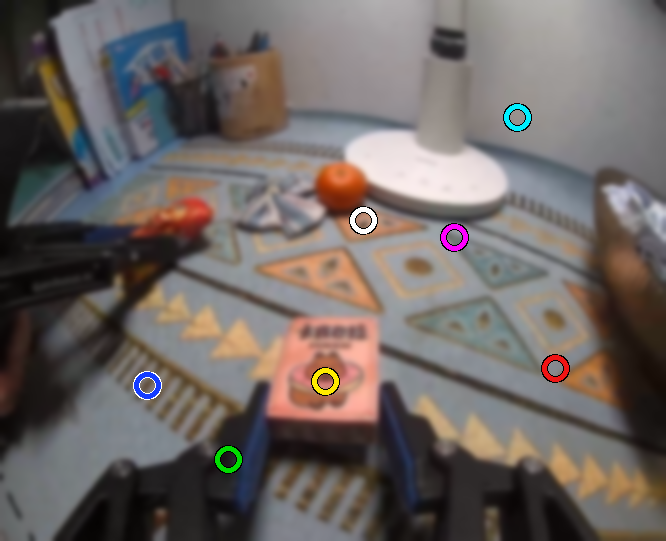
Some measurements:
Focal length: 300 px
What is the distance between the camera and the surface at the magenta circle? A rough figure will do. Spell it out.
Two hundred nine millimetres.
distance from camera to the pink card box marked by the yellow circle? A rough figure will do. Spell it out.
One hundred six millimetres.
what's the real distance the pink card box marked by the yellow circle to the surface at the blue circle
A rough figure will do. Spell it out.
One hundred seven millimetres.
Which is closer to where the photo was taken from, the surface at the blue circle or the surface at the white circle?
The surface at the blue circle.
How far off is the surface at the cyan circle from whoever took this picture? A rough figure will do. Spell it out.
Two hundred sixty-seven millimetres.
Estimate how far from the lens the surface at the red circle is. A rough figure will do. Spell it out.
One hundred thirty-three millimetres.
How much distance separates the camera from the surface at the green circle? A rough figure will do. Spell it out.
Sixty-six millimetres.
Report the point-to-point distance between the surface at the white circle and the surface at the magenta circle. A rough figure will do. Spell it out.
Sixty-nine millimetres.
